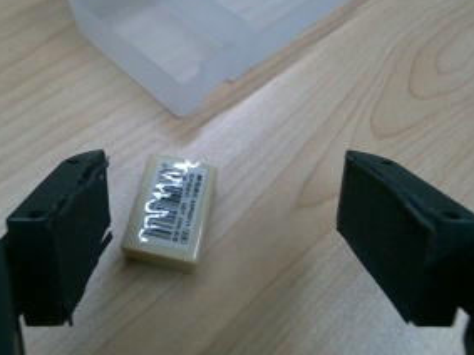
Can the hand, opened 35 millimetres, get around the small eraser? True or false?
=> True
Let me know the depth of the small eraser.
=> Roughly 112 millimetres
